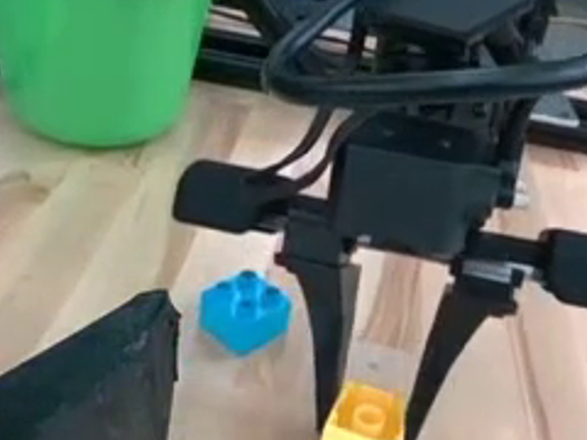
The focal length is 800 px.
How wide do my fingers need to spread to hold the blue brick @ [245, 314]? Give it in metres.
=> 0.043 m
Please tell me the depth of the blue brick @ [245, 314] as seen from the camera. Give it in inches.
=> 14.6 in
